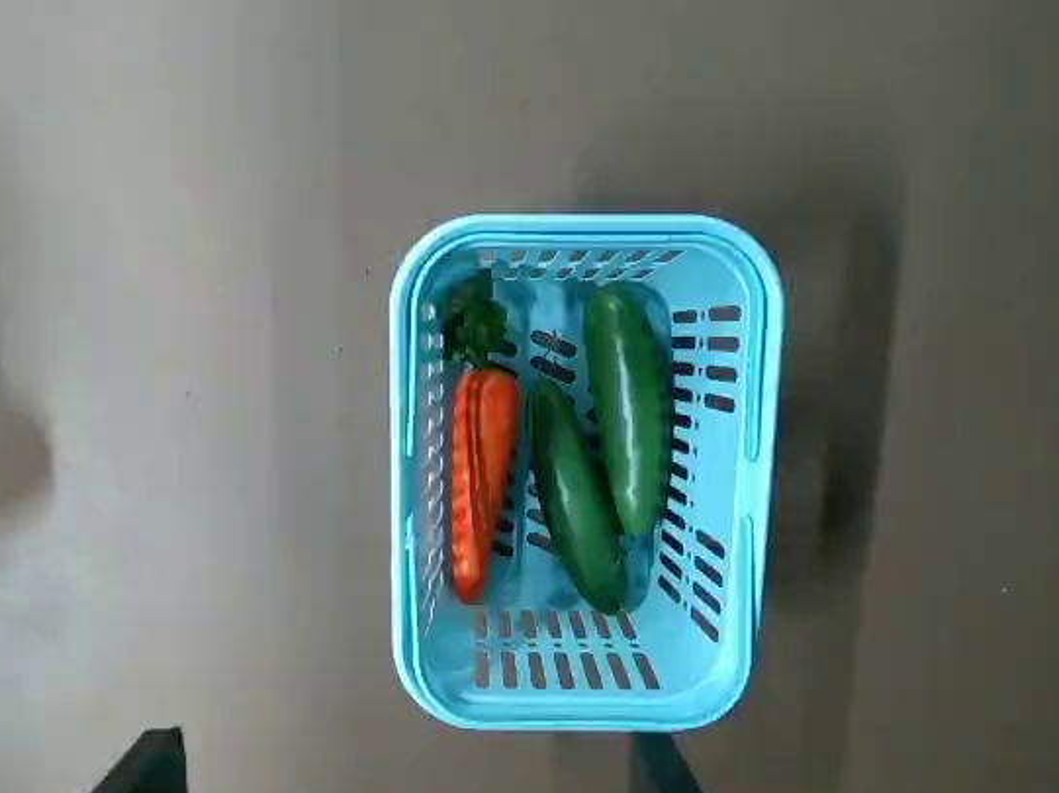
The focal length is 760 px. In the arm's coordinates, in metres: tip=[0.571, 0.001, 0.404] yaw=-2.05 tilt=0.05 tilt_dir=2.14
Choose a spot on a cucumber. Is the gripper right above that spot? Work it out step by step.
Cucumber: pixel (576, 504)
Spot straight below the gripper: (456, 471)
Error right in the image ≈ 0.078 m
Error up in the image ≈ -0.018 m
Image right, in the arm's axes = (cos(yaw), sin(yaw)) = (cos(-2.05), sin(-2.05)) = (-0.461, -0.887)
Image up, in the arm's axes = (-sin(yaw), cos(yaw)) = (0.887, -0.461)
Move = error right * image right + error up * image up = 0.078 * (-0.461, -0.887) + (-0.018) * (0.887, -0.461) = (-0.052, -0.061) m
New position = tip + move = (0.571, 0.001) + (-0.052, -0.061) = (0.519, -0.060) m
Length of the move = sqrt((-0.052)^2 + (-0.061)^2) = 0.080 m
Lined up (within 0.02 m)? 0.080 >= 0.02, so no
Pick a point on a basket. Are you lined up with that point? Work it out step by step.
Basket: pixel (537, 660)
Spot straight below the gripper: (456, 471)
Error right in the image ≈ 0.052 m
Error up in the image ≈ -0.113 m
Image right, in the arm's axes = (cos(yaw), sin(yaw)) = (cos(-2.05), sin(-2.05)) = (-0.461, -0.887)
Image up, in the arm's axes = (-sin(yaw), cos(yaw)) = (0.887, -0.461)
Move = error right * image right + error up * image up = 0.052 * (-0.461, -0.887) + (-0.113) * (0.887, -0.461) = (-0.124, 0.006) m
New position = tip + move = (0.571, 0.001) + (-0.124, 0.006) = (0.447, 0.007) m
Length of the move = sqrt((-0.124)^2 + 0.006^2) = 0.124 m
Lined up (within 0.02 m)? 0.124 >= 0.02, so no
